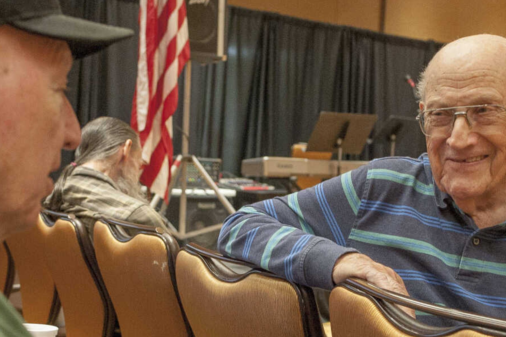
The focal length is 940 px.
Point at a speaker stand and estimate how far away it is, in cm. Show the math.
Location: (182, 177)
Opposite edges: (188, 61), (191, 236)
Apparent span = √((191 - 188)² + (236 - 61)²) = 175 px
True span ≈ 82.1 cm
Depth = focal length × true span / apparent span = 940 × 82.1 / 175 = 441.0 cm
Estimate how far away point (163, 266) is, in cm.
222.2
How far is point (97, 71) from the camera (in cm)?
644.5
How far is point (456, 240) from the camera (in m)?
2.086
